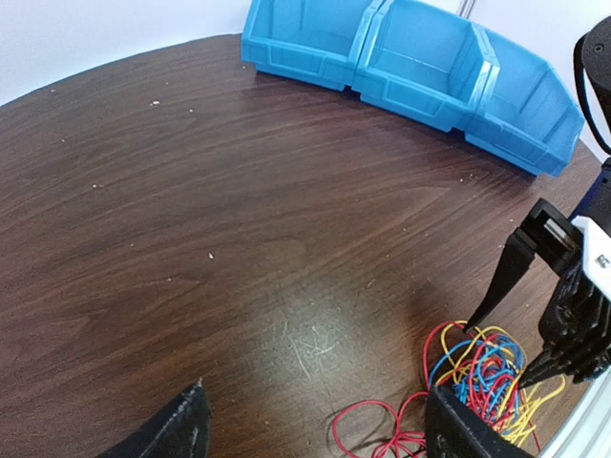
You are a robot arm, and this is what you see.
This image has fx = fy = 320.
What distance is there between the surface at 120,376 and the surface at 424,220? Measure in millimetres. 293 mm
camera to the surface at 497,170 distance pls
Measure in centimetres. 36.7 cm
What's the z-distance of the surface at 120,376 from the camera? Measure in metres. 0.186 m
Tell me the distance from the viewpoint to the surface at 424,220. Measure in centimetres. 29.9 cm
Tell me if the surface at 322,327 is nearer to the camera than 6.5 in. nope
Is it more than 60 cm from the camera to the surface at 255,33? nope
